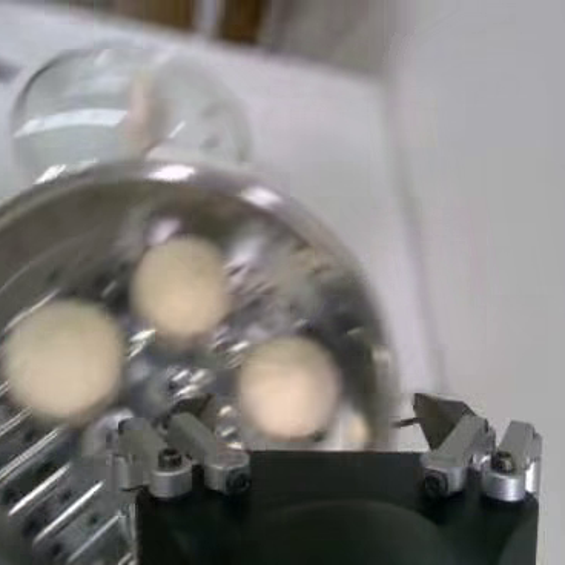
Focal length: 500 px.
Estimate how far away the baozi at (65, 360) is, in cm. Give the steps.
True size: about 7.3 cm
Edges: (37, 312), (92, 408)
Size in the image = sqrt((92 - 37)^2 + (408 - 312)^2) = 111 px
Depth = focal length * true size / size in the image = 500 * 7.3 / 111 = 32.9 cm
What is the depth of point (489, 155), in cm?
57.0
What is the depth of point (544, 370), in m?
0.464
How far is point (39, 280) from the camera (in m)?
0.377
